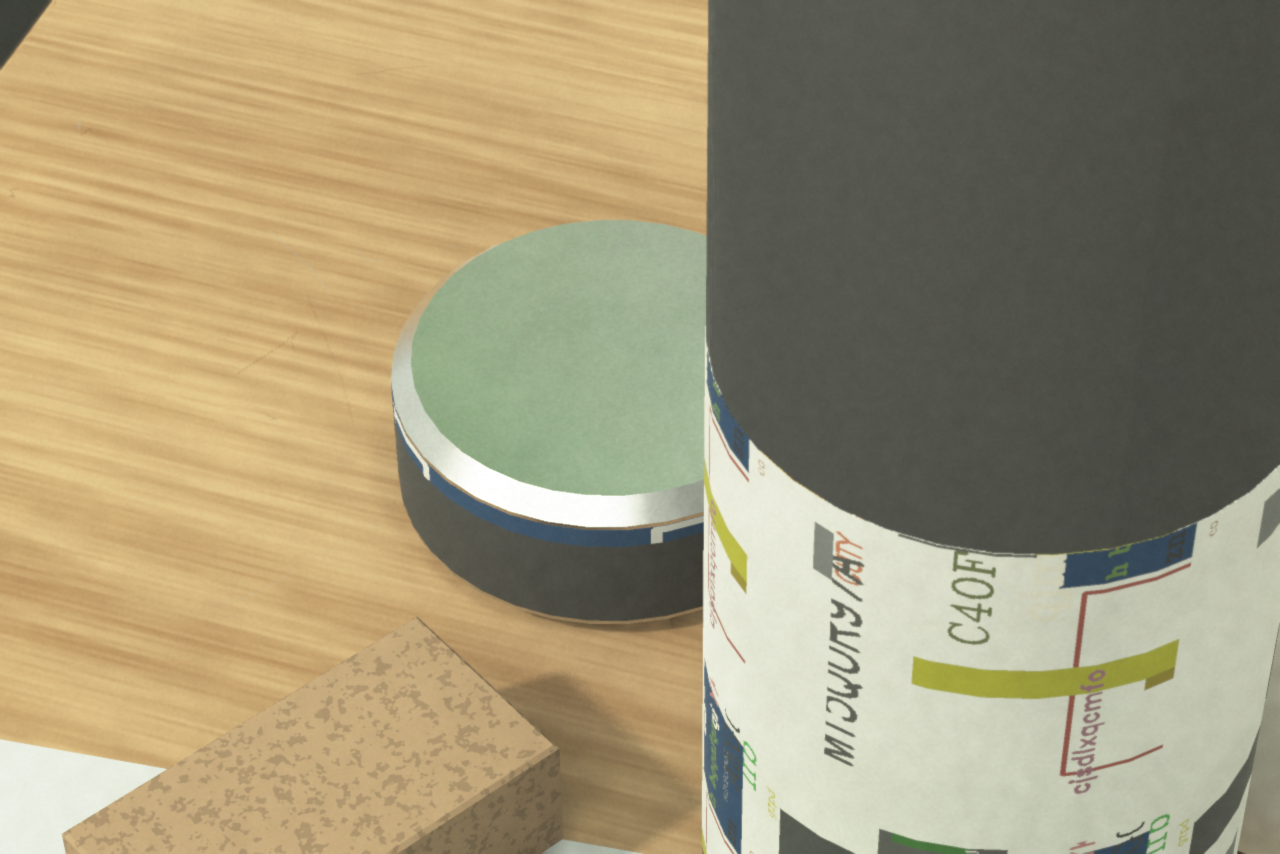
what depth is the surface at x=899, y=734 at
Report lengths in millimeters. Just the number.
490
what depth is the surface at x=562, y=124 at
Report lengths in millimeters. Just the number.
764
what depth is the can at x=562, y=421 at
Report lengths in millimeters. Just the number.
648
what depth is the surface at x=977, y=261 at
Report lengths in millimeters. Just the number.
424
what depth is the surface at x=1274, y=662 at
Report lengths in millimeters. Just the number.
581
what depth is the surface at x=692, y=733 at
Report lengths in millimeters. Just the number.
639
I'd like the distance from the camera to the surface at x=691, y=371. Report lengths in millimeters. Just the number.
658
